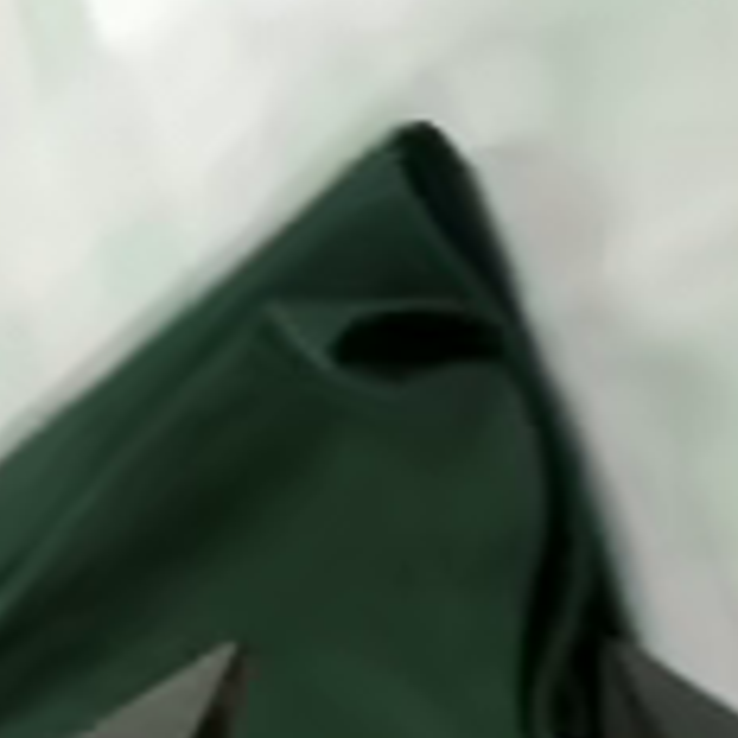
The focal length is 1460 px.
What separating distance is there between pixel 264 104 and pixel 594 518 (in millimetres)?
122

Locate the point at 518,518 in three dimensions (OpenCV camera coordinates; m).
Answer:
(0.029, 0.029, 0.284)

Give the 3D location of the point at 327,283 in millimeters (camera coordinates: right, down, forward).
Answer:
(-9, -18, 314)

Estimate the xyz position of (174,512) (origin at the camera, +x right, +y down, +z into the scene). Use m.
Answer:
(-0.048, 0.035, 0.361)

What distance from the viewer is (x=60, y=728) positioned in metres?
0.427

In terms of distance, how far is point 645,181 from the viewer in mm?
254

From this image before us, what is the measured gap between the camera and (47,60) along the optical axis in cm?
39.0

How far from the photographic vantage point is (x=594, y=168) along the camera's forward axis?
0.262m

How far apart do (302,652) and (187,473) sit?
0.051 m

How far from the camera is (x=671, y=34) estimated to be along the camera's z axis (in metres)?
0.247

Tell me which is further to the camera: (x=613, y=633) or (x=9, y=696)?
(x=9, y=696)

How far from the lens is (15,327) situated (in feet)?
1.398

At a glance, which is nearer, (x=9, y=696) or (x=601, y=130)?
(x=601, y=130)

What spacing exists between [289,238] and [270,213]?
14 mm

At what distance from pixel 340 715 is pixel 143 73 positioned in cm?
16.1

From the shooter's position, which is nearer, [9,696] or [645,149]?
[645,149]

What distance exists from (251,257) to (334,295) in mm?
30

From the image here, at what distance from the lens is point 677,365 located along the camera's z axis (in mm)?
255

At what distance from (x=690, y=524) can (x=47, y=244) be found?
0.216m

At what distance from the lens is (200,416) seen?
0.346 meters

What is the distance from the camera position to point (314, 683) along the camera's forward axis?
0.338 m
